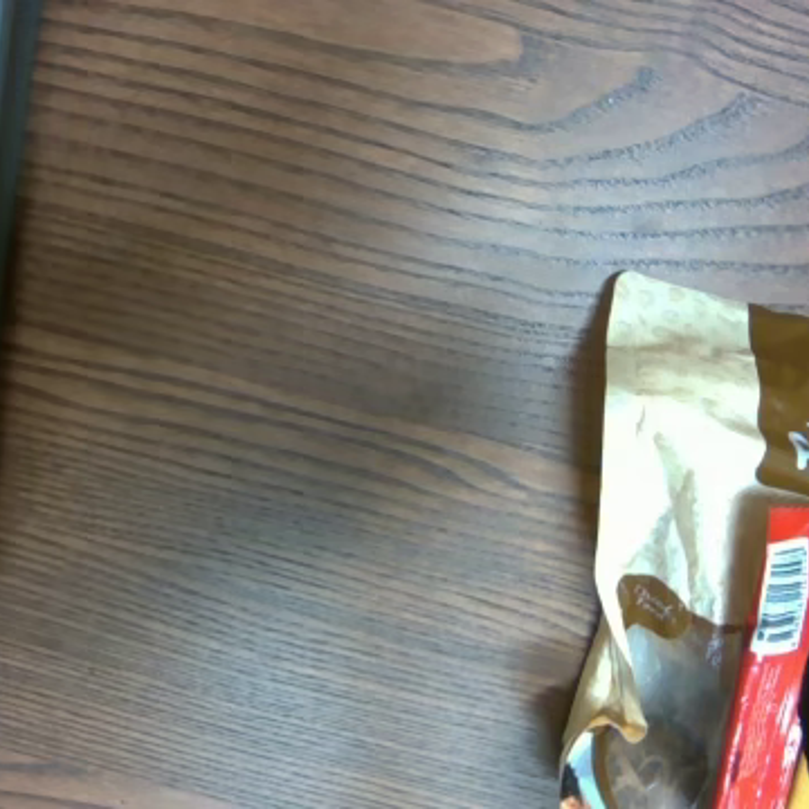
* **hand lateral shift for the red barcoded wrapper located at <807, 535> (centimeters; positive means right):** 11.8
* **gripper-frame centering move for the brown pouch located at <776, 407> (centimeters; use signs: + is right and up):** [11.6, -2.1]
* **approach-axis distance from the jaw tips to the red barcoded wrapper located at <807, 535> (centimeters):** 9.3
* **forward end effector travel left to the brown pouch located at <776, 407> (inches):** 4.7
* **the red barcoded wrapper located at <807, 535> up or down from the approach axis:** down
